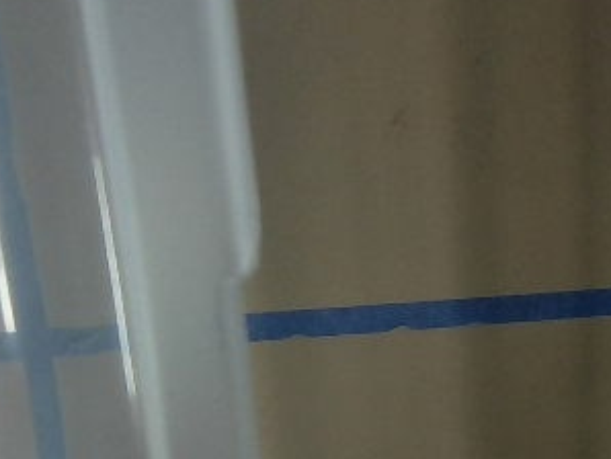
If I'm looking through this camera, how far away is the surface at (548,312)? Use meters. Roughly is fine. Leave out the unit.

0.32

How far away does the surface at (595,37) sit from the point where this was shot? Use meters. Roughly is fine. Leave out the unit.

0.30

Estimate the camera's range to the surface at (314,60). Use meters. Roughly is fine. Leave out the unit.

0.30

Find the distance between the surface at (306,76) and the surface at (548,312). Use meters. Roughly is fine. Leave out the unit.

0.11

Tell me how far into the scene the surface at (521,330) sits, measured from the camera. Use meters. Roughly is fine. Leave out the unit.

0.32

